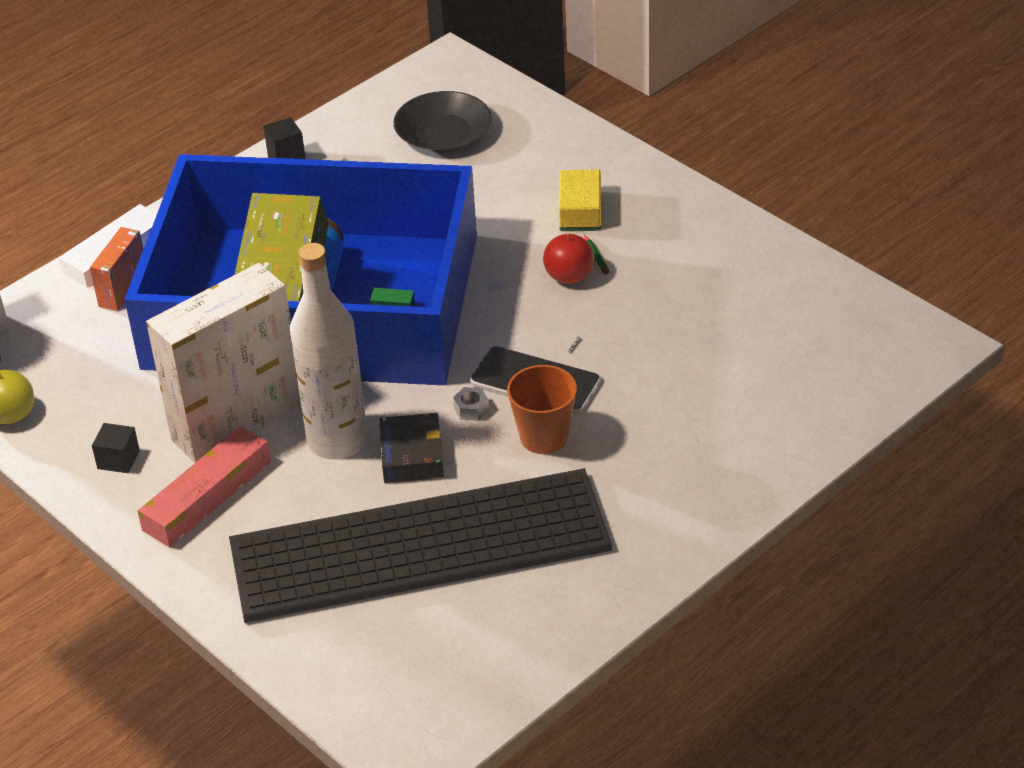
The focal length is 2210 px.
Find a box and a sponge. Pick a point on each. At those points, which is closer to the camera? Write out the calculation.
Box: pixel (411, 447), depth ≈ 267.9 cm
Sponge: pixel (580, 200), depth ≈ 299.6 cm
Comparison: 267.9 < 299.6
Closer: box
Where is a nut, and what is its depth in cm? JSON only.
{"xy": [468, 398], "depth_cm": 276.7}
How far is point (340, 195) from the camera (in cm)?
297.9
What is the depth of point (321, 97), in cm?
442.4
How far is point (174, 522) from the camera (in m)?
2.60
